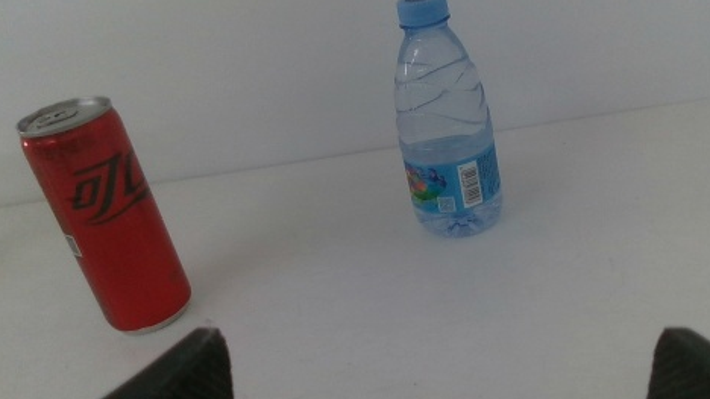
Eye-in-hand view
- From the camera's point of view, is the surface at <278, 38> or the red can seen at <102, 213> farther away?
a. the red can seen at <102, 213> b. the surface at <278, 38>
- b. the surface at <278, 38>
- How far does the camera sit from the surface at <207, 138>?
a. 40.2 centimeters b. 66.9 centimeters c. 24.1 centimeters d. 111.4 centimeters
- b. 66.9 centimeters
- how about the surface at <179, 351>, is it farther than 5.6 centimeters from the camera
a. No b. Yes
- b. Yes
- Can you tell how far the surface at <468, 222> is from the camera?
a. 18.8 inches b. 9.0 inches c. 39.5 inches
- a. 18.8 inches
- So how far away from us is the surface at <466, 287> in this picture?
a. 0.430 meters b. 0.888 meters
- a. 0.430 meters
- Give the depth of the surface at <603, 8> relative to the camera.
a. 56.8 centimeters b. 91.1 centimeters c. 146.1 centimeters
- a. 56.8 centimeters
